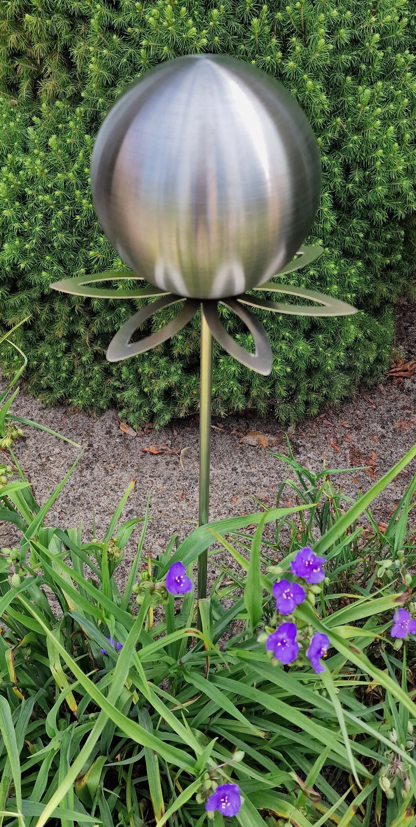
Input: How wide is the vertical metal rod at [203, 441] where the fingers would close on it (meters)?
Output: 0.008 m
Input: the depth at the vertical metal rod at [203, 441] (meters)?
Output: 0.857 m
Input: Give the depth of the garden stake sculpture at [205, 212] relative to the camera. [meters]
Output: 0.593 m
